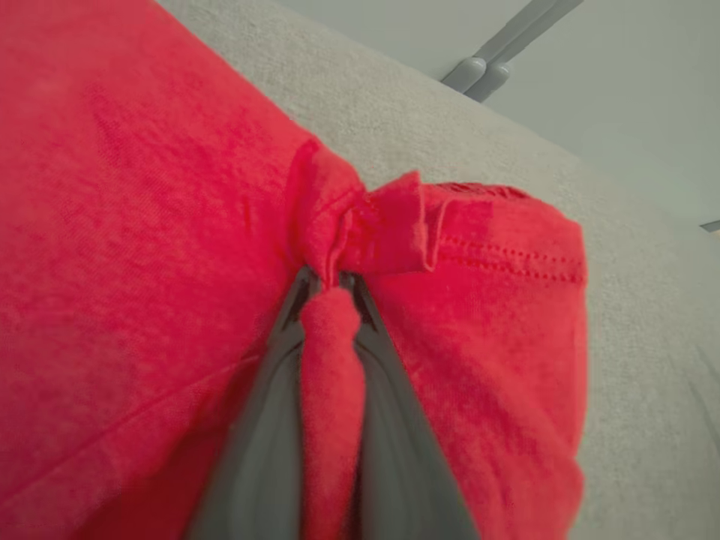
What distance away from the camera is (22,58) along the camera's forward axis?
8.0cm

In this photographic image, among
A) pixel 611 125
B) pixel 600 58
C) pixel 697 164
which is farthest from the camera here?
pixel 697 164

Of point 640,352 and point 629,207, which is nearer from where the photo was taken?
point 640,352

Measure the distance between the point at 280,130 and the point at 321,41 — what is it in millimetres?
58

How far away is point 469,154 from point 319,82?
0.261 ft

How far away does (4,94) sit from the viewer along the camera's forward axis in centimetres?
7.6

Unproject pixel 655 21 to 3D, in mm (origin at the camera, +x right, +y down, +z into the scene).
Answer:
(369, -310, 470)

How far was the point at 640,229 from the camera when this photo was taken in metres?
0.27

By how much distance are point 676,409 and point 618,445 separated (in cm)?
7.2

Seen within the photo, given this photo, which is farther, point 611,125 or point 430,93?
point 611,125

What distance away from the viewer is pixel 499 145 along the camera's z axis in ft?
0.65

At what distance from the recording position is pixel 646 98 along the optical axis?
0.59m

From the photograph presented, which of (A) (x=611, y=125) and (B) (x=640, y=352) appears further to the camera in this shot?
(A) (x=611, y=125)

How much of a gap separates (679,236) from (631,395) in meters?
0.19

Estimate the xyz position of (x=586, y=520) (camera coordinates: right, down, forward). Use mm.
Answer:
(85, 94, 146)

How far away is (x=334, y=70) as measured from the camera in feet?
0.47

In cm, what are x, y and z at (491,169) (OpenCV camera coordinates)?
(6.3, -4.9, 18.3)

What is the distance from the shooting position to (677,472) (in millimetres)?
196

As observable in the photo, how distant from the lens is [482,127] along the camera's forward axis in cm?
19.6

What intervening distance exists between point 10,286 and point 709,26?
72.8 centimetres

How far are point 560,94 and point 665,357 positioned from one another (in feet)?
1.63

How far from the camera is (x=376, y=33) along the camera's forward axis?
454 mm

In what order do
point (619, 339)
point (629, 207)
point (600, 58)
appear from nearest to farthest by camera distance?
1. point (619, 339)
2. point (629, 207)
3. point (600, 58)
